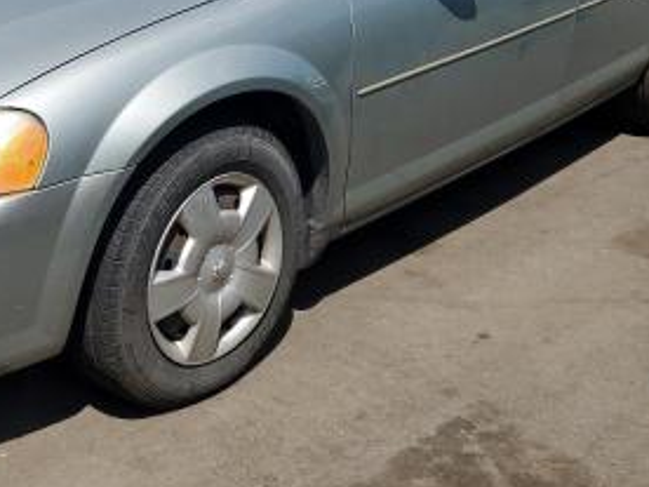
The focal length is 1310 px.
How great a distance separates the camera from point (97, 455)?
3.14 metres

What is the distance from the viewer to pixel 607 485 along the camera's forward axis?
3.24 m

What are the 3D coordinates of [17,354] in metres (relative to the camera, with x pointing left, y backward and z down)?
(0.68, -2.89, 0.25)

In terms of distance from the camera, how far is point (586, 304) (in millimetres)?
4188

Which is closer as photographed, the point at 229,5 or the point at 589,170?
the point at 229,5

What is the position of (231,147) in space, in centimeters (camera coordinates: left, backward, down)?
(23, -319, -23)

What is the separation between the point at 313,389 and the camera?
3.52 metres

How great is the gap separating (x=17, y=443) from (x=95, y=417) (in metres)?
0.22

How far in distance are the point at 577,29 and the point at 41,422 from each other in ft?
7.66

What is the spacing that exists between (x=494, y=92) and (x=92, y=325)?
1.69 meters

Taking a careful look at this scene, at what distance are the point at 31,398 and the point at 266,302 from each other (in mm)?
657

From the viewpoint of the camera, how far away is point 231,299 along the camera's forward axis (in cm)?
334

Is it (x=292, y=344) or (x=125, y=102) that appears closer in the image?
(x=125, y=102)

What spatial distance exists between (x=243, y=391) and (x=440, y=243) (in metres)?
1.26

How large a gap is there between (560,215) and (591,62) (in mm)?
557

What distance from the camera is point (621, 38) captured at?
4.95 meters

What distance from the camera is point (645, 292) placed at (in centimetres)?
431

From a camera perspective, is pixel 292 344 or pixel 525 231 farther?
pixel 525 231

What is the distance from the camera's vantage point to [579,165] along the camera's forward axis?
5.41m

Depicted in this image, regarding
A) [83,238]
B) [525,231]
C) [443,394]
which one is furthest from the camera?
[525,231]

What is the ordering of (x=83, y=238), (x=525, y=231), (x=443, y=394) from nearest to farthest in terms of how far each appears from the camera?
(x=83, y=238) → (x=443, y=394) → (x=525, y=231)

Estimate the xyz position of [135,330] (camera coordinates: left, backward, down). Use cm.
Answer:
(44, -308, 21)

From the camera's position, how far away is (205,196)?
3160 millimetres
